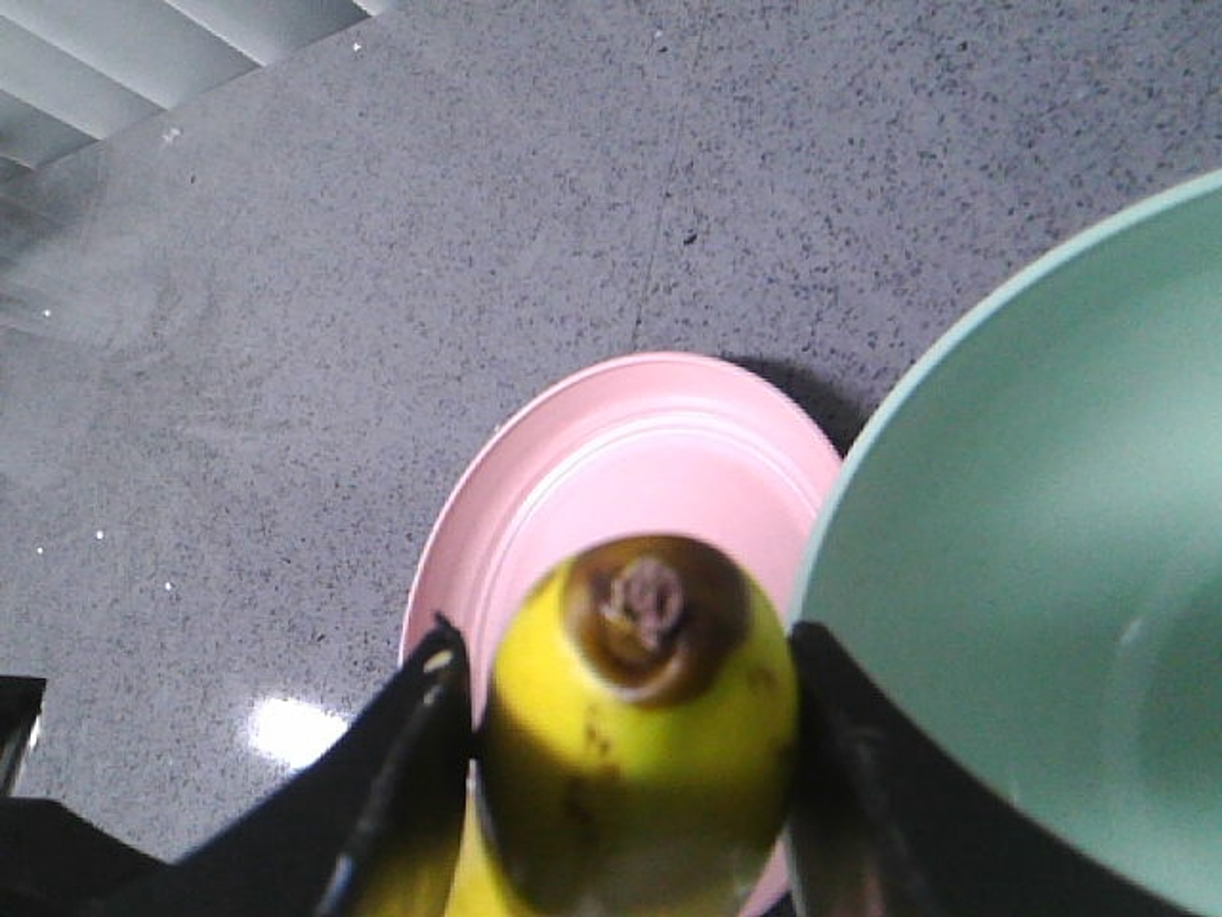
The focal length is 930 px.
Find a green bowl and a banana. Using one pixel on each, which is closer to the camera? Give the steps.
Green bowl: pixel (1016, 554), depth ≈ 21.7 cm
Banana: pixel (638, 734), depth ≈ 8.7 cm
Comparison: 8.7 < 21.7
Closer: banana
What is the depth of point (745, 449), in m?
0.31
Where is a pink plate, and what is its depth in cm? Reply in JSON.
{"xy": [676, 444], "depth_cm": 33.6}
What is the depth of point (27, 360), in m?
0.85
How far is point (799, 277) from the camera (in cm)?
33.9
